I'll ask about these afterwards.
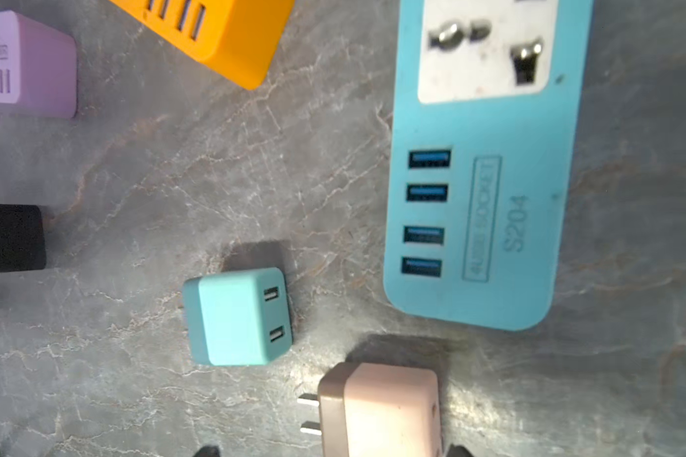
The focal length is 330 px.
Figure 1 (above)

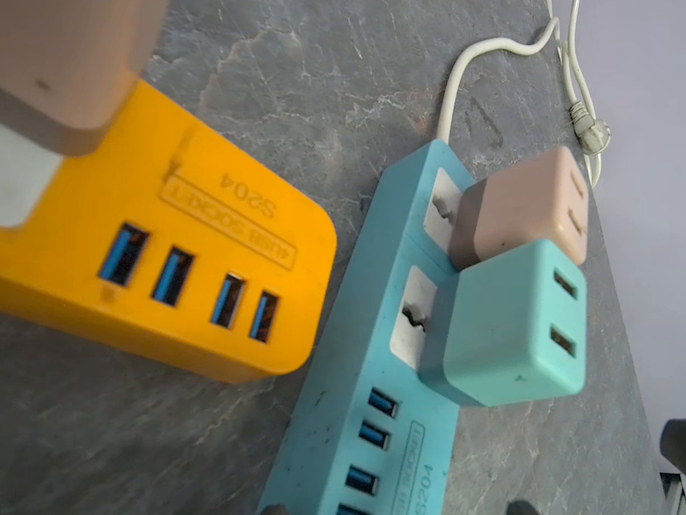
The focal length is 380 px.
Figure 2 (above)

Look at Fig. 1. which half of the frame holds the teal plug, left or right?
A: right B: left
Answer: B
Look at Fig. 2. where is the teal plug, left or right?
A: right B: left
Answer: A
